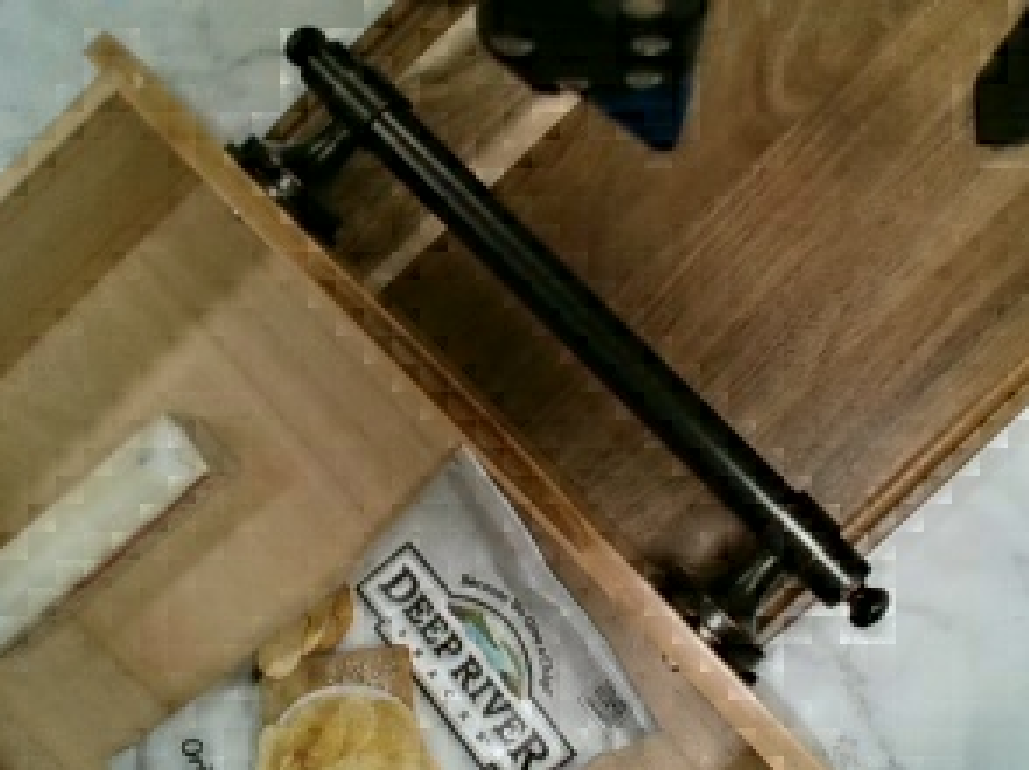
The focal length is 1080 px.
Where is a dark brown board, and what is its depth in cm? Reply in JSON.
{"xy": [911, 264], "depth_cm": 45.3}
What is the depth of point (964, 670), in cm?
44.8
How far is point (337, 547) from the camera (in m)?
0.449
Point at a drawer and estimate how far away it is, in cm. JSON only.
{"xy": [124, 404], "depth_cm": 46.3}
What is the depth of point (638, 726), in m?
0.413
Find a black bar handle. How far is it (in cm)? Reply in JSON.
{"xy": [579, 334], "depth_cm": 39.1}
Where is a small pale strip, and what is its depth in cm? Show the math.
Position in the image: (82, 533)
Edges: (50, 504), (102, 566)
Span in pixels = √((102 - 50)² + (566 - 504)²) = 81 px
Physical span ≈ 3.2 cm
Distance from the camera = focal length × physical span / span in pixels = 1080 × 3.2 / 81 = 42.7 cm
